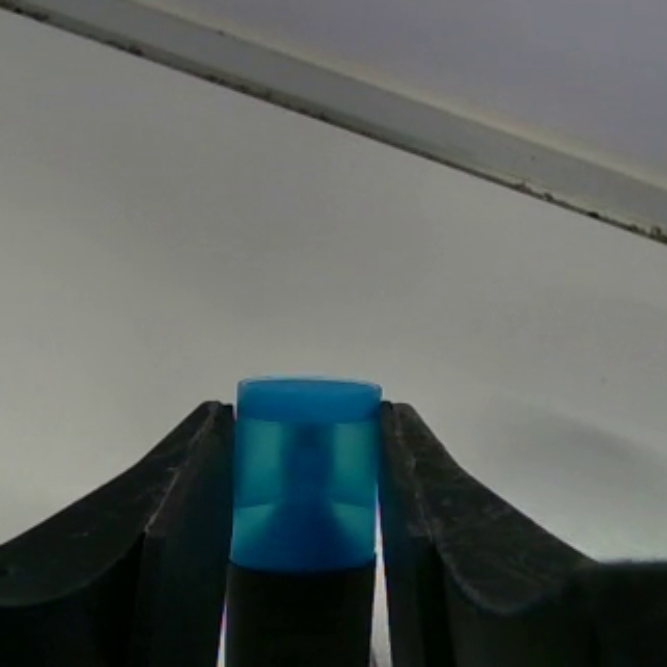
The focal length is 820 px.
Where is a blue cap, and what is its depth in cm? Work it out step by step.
Position in the image: (306, 433)
Endpoints: (302, 569), (310, 378)
Size in pixels = √((310 − 302)² + (569 − 378)²) = 191 px
True size ≈ 3.2 cm
Depth = focal length × true size / size in pixels = 820 × 3.2 / 191 = 13.7 cm
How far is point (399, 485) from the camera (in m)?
0.103
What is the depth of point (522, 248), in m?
0.381
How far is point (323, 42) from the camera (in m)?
0.409
